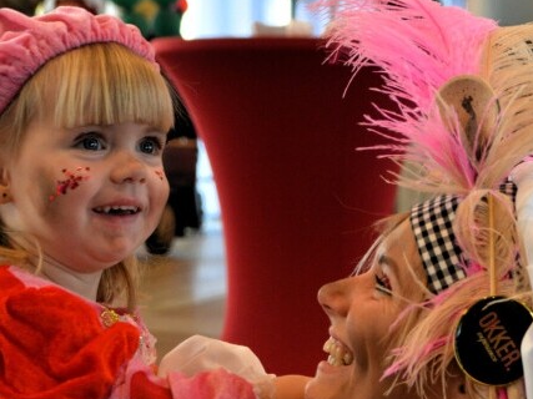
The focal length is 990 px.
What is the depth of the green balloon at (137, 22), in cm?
418.8
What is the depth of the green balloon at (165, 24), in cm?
434.0
